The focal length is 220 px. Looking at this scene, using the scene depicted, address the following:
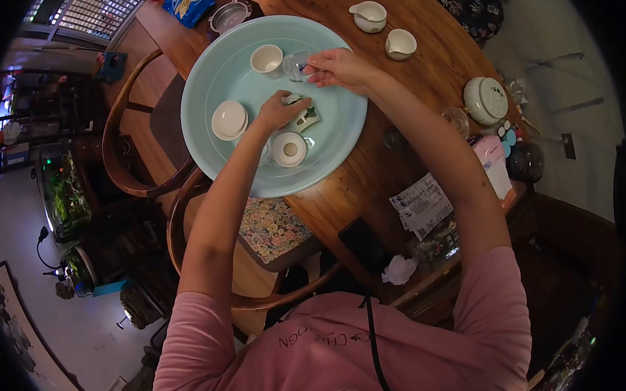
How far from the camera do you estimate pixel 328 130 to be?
487 mm

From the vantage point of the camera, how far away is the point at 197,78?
38.2 centimetres

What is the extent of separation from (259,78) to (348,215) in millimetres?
429

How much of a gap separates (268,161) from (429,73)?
493mm

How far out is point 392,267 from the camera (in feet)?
1.782

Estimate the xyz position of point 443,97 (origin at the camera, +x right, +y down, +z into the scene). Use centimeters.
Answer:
(35.9, -26.5, 46.4)

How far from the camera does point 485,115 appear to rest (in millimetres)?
400

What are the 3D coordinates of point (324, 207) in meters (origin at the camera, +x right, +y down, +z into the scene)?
(0.029, 0.031, 0.555)

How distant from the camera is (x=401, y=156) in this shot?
1.614 ft

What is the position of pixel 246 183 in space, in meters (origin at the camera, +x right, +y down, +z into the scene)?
(-0.108, -0.020, 0.338)

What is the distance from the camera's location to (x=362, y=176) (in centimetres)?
52.7

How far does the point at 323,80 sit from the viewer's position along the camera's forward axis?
358 mm

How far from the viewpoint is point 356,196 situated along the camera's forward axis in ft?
1.766

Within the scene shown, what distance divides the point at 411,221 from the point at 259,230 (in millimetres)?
639

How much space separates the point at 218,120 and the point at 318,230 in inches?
14.87

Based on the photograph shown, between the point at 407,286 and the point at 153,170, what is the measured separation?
1.777m

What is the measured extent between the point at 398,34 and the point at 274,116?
1.193 feet

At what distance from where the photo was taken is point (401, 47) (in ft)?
1.260
